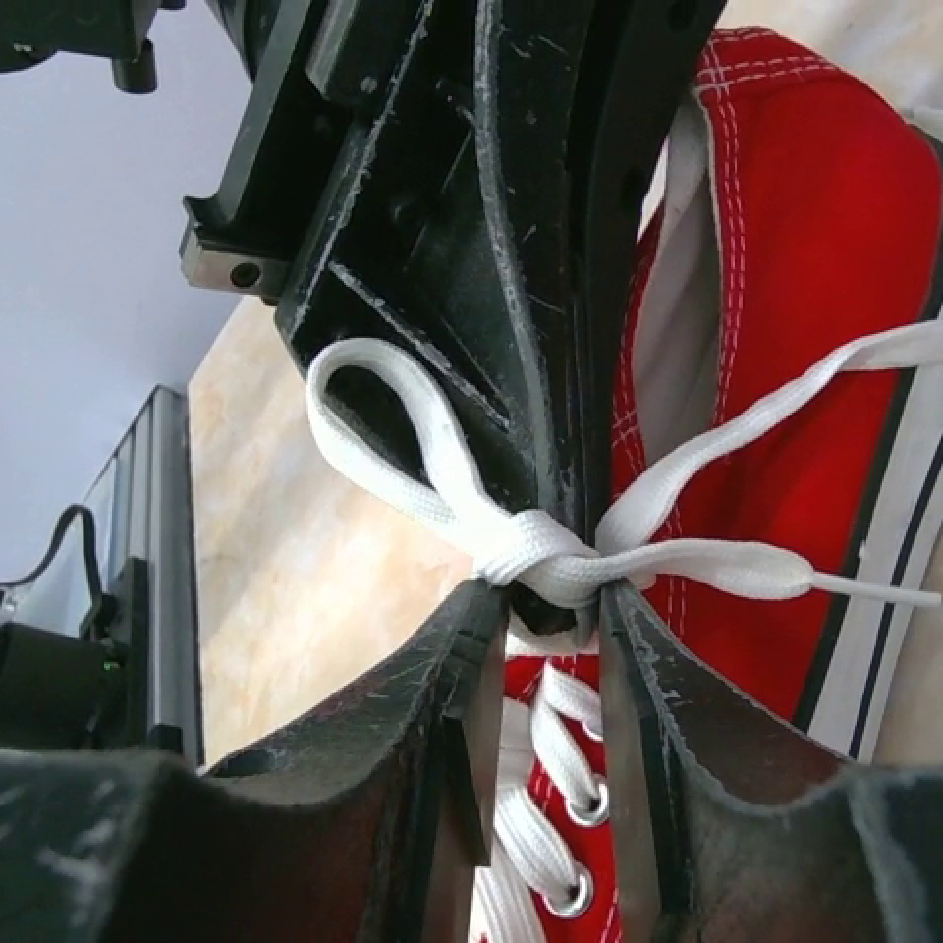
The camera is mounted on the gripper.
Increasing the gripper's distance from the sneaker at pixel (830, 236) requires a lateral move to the left.
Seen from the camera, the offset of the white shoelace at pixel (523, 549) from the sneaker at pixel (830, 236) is 5.7cm left, 5.7cm down and 2.8cm back.
